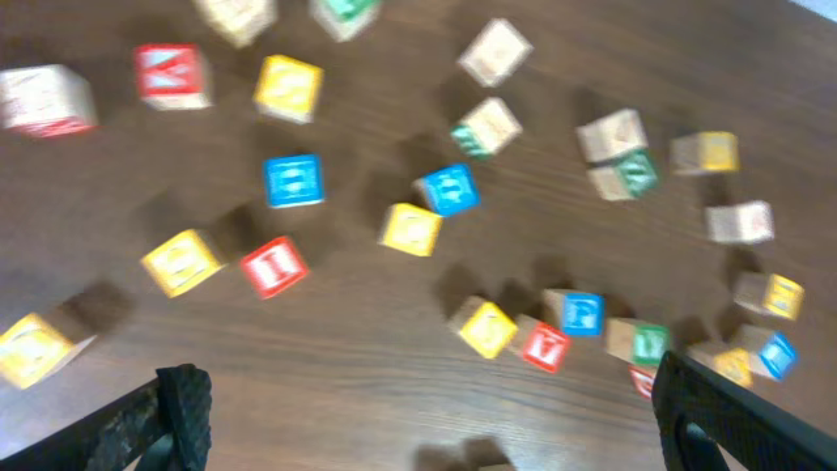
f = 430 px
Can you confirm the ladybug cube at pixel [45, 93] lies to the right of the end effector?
no
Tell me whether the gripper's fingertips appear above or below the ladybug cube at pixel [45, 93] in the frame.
Below.
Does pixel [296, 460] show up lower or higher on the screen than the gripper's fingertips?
Lower.
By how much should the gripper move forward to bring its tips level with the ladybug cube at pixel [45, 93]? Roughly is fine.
18cm forward.
